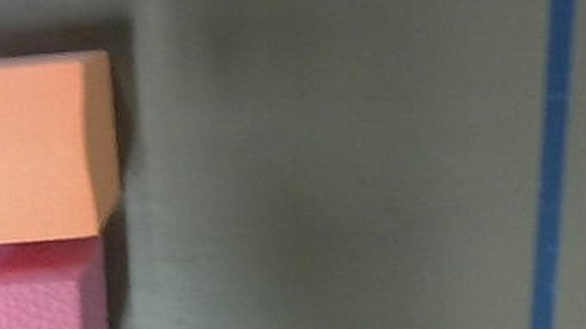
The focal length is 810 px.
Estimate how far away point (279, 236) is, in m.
0.335
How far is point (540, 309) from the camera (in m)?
0.342
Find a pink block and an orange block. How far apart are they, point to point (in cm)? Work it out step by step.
Pink block: pixel (28, 296), depth ≈ 28.3 cm
Orange block: pixel (9, 135), depth ≈ 27.3 cm
Offset in the image plane ≈ 5.6 cm
Depth offset = 28.3 − 27.3 = 1.0 cm
Straight-line distance = √(offset in the image plane² + depth offset²) = √(5.6² + 1.0²) = 5.7 cm
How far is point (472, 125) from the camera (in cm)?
32.3
